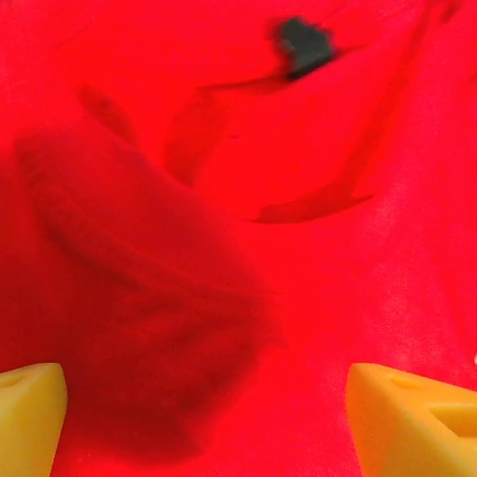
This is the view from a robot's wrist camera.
State the distance between the gripper fingertips and the small black tag. I need it in mm. Return JSON.
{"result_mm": 116}
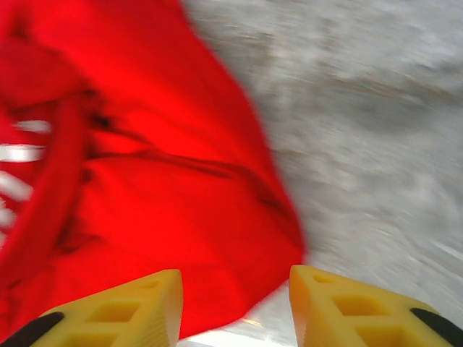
State the distance between the gripper fingertips and the red hem near (144, 196). I need it in mm. Return JSON.
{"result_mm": 115}
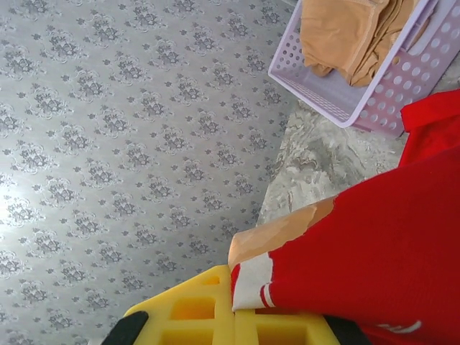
State the distance between the gripper fingertips and the shirt near (374, 245). I need it in mm. Return JSON.
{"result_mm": 47}
